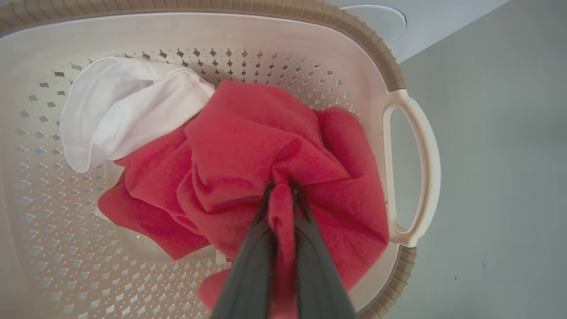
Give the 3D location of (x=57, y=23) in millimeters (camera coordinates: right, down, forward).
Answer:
(-155, -100, 133)

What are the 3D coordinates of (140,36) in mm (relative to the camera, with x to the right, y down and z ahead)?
(-113, -104, 161)

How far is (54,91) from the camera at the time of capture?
16.8 centimetres

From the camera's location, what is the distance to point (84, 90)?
170 mm

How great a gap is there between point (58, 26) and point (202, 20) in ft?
0.321

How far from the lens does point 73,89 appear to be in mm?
168

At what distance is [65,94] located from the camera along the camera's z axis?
0.171 meters

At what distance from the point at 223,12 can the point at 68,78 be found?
0.145 meters

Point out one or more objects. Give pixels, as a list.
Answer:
- red clothes (248,141)
- basket (265,35)

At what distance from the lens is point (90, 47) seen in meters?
0.159

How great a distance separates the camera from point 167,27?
157mm

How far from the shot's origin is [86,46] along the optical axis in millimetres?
157

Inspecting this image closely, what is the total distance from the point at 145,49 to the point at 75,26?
0.150 ft

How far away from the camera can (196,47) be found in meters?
0.175
